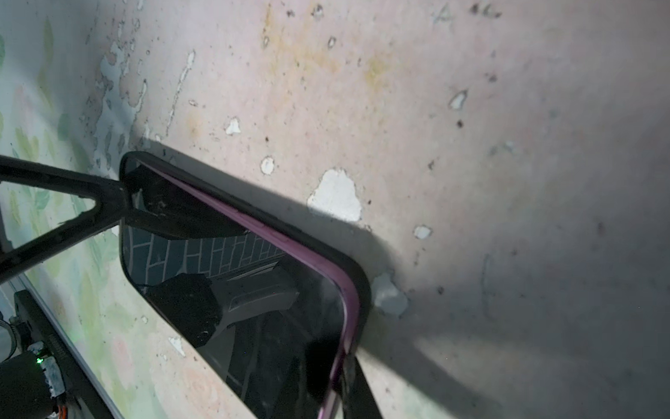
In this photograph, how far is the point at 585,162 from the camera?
6.9cm

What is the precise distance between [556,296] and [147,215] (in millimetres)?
172

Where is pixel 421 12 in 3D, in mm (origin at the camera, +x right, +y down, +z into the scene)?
(23, -50, 79)

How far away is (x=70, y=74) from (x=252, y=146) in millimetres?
165

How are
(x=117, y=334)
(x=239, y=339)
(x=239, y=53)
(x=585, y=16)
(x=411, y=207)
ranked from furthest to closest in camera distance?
(x=117, y=334)
(x=239, y=339)
(x=239, y=53)
(x=411, y=207)
(x=585, y=16)

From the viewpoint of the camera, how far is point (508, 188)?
0.254ft

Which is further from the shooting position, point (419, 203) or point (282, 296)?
point (282, 296)

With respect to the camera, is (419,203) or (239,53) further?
(239,53)

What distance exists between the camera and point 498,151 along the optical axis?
77 mm

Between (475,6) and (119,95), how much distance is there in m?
0.18

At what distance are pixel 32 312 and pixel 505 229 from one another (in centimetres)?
42.8

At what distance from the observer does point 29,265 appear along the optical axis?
0.12 metres

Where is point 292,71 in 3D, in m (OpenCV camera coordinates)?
(-0.015, -0.046, 0.101)

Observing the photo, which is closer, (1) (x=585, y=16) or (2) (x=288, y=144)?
(1) (x=585, y=16)

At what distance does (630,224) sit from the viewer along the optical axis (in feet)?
0.22

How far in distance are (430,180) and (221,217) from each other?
8.7cm

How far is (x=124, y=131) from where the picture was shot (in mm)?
160

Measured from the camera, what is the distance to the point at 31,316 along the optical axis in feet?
0.94

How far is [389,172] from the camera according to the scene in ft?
0.30

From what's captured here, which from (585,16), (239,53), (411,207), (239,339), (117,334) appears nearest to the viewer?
(585,16)

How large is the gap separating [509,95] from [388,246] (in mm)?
50

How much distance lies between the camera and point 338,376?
10.1cm

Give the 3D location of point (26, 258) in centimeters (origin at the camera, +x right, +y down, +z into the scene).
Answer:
(-13.7, 2.0, 12.2)
